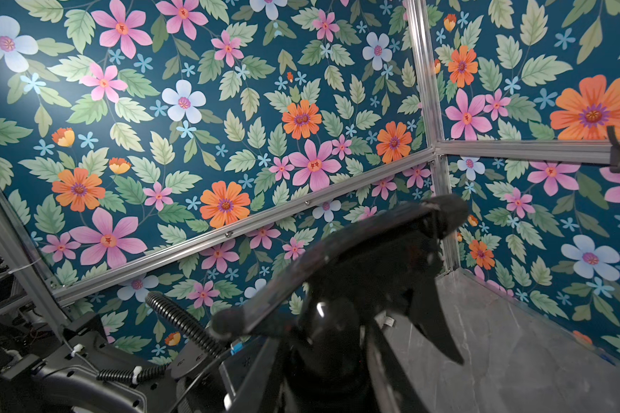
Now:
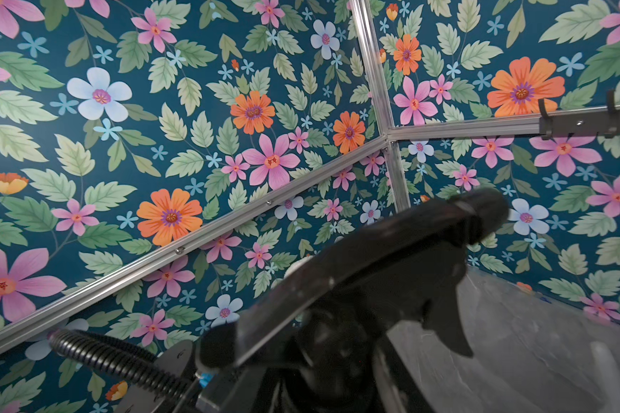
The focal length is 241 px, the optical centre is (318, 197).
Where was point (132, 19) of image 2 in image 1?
[212, 40]
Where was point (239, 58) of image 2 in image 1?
[294, 71]
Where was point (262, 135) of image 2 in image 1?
[308, 141]
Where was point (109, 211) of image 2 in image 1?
[180, 194]
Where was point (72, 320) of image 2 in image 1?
[148, 275]
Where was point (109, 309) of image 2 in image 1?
[173, 272]
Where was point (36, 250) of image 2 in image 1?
[130, 218]
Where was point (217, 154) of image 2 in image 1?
[267, 155]
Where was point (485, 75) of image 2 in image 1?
[549, 93]
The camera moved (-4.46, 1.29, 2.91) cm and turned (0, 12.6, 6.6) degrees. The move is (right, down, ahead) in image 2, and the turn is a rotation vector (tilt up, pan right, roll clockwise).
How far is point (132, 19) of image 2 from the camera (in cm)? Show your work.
Match in image 1: (212, 40)
Lens distortion: small, but non-square pixels can throw off triangulation
Depth ~ 44.1 cm
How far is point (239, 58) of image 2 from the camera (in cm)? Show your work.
Match in image 1: (294, 71)
Lens distortion: small, but non-square pixels can throw off triangulation
Depth ~ 53.8 cm
